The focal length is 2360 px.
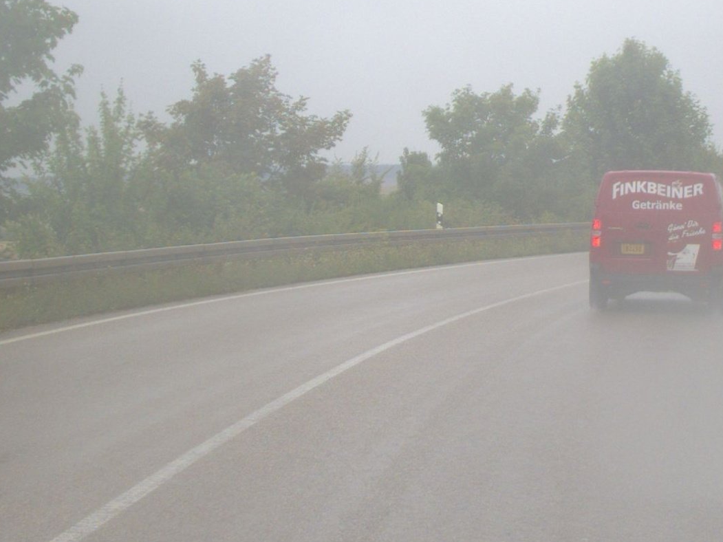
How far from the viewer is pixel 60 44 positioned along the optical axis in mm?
32888

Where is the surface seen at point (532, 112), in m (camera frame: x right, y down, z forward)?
(4.95, -4.57, 68.24)

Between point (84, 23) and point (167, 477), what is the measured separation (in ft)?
70.2

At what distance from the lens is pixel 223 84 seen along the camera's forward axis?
51283mm

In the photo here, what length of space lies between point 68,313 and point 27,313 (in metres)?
2.19

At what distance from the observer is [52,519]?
36.5ft

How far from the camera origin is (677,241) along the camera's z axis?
30.7 meters

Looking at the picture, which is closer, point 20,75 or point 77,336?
point 77,336

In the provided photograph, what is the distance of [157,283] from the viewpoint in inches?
1202

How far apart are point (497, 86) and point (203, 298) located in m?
38.1

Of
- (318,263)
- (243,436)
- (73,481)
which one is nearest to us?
(73,481)

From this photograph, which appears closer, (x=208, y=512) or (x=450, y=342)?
(x=208, y=512)

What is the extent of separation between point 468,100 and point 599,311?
38.1 metres

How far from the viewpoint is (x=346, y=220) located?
172ft

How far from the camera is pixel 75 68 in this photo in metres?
33.4

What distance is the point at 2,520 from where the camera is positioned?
11.2 meters

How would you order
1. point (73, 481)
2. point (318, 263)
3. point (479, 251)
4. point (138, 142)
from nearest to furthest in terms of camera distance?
point (73, 481) < point (318, 263) < point (138, 142) < point (479, 251)

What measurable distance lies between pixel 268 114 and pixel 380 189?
15670mm

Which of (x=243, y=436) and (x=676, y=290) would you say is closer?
(x=243, y=436)

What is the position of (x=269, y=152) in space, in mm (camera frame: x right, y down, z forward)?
(-1958, -2514, 50241)

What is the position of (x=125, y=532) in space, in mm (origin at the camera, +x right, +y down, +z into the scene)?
(-1052, 1156, 10593)

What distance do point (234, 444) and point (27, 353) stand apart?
7.71m

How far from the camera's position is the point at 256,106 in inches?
1981
